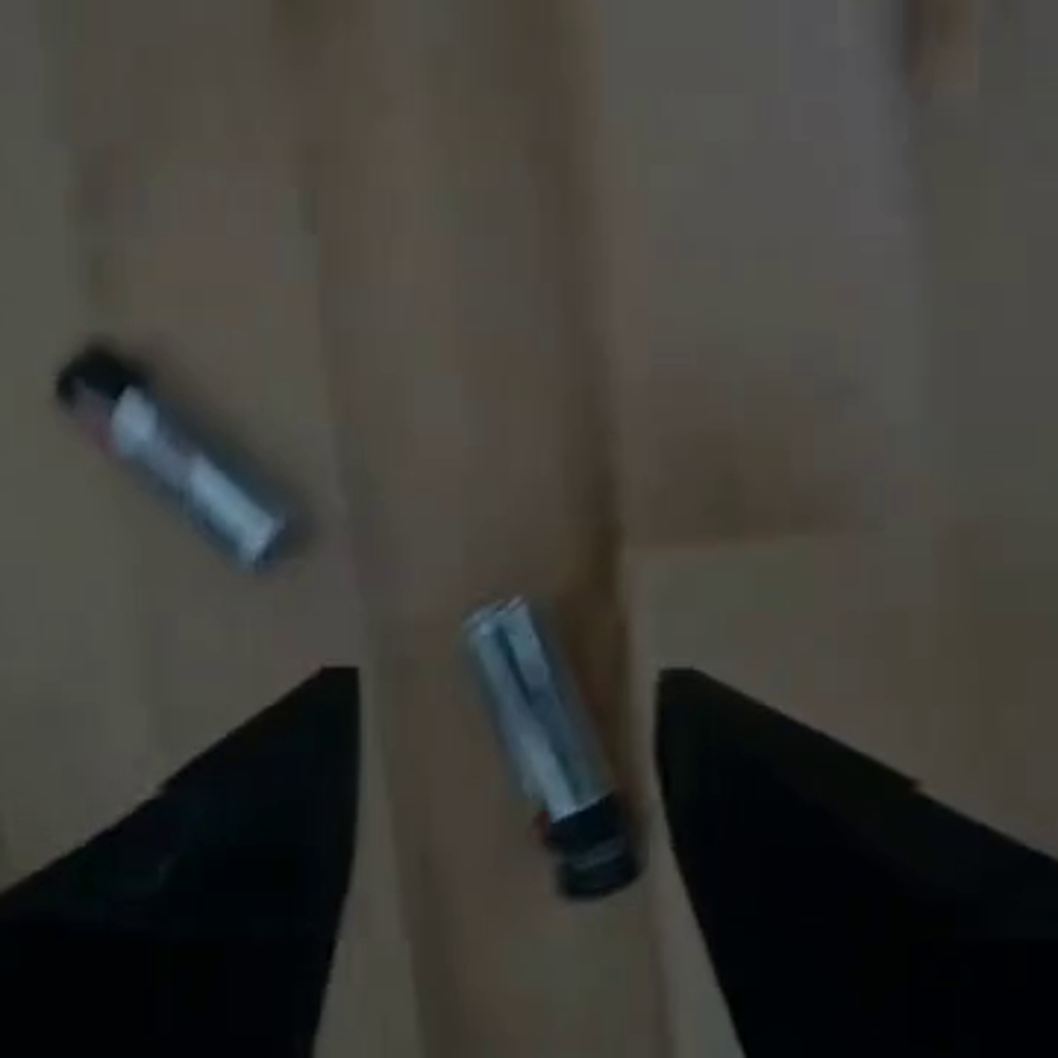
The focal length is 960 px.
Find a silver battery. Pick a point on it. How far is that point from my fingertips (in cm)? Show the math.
Where the fingertips would meet: pixel (517, 695), depth ≈ 10.9 cm
Silver battery: pixel (539, 745), depth ≈ 14.3 cm
Ahead = object depth - fingertip depth = 14.3 - 10.9 = 3.4 cm
Right of the fingertips ≈ 0.7 cm
Down from the fingertips ≈ 1.3 cm
Straight-line distance = √(ahead² + right² + down²) = √(3.4² + 0.7² + 1.3²) = 3.7 cm
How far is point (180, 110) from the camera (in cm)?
16.1
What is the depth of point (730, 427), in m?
0.139
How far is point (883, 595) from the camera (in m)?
0.136
